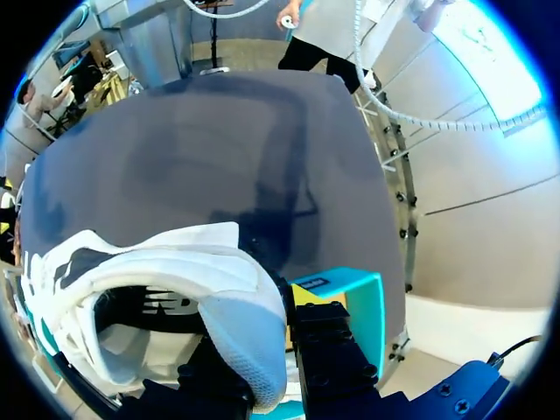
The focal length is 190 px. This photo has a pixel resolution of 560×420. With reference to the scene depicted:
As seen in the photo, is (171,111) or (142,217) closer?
(142,217)

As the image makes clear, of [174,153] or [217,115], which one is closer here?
[174,153]

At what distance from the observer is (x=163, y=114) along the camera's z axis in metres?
0.395

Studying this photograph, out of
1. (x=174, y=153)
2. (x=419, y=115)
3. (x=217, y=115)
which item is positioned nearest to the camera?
(x=174, y=153)

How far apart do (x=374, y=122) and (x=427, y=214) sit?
41.86 inches

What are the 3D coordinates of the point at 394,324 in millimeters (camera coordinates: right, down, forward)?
(380, 359, 440)

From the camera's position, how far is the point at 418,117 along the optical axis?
123.6 centimetres

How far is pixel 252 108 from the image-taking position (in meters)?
0.450

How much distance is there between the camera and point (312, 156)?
461 millimetres

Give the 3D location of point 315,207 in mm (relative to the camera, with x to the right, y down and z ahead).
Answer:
(89, -16, 439)

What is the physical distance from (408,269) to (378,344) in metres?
1.482

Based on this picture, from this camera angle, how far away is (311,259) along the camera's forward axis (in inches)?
16.38

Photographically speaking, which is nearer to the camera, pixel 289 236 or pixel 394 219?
pixel 289 236

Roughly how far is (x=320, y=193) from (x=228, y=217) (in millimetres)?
226

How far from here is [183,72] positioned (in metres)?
0.674

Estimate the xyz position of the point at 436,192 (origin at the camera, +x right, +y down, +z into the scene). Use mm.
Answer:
(1339, -184, 1139)

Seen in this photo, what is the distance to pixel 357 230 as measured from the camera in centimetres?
45.4

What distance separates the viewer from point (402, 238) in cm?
140.5

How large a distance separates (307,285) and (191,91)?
1.984ft

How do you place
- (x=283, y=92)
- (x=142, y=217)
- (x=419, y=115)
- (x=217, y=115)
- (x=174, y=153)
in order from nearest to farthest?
1. (x=142, y=217)
2. (x=174, y=153)
3. (x=217, y=115)
4. (x=283, y=92)
5. (x=419, y=115)

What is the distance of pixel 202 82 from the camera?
1.423 feet

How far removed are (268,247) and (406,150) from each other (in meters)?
1.375

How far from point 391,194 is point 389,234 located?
1.230 m
